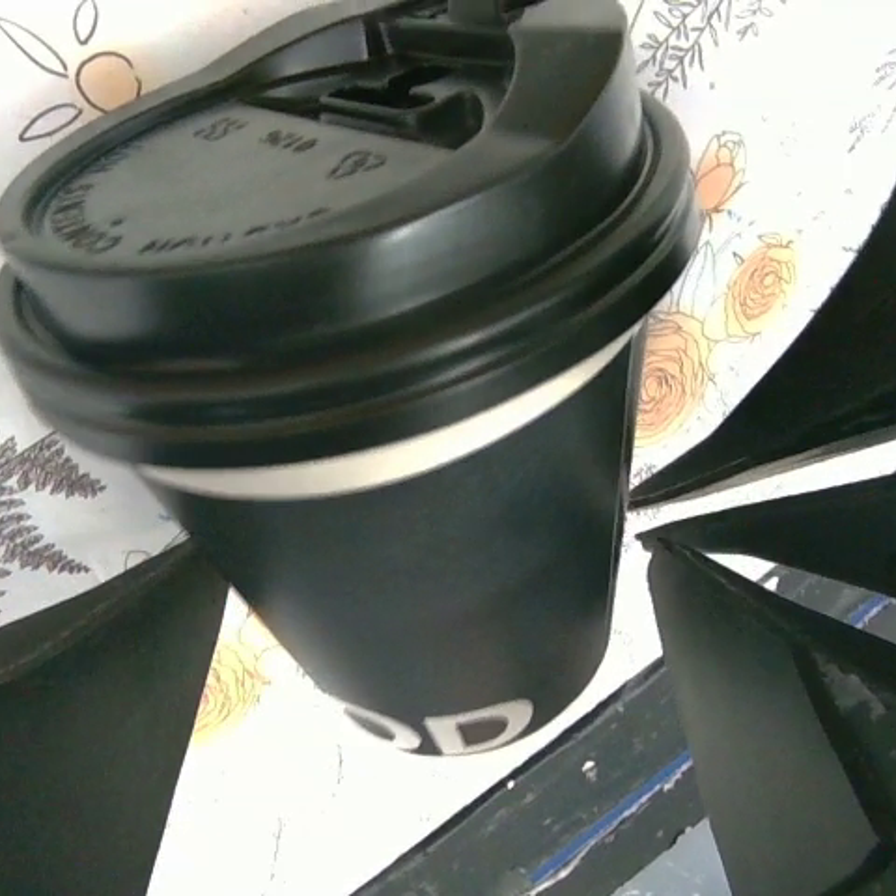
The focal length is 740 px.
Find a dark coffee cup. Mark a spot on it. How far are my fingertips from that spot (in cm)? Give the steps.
Where the fingertips would meet: at (441, 543), depth ≈ 14.9 cm
Dark coffee cup: at (336, 284), depth ≈ 7.0 cm
Ahead = object depth - fingertip depth = 7.0 - 14.9 = -7.9 cm
Right of the fingertips ≈ -0.9 cm
Down from the fingertips ≈ -3.4 cm
Total distance = √(ahead² + right² + down²) = √((-7.9)² + (-0.9)² + (-3.4)²) = 8.6 cm
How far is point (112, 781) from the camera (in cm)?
9.8
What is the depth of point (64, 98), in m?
0.115
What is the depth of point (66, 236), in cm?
8.4
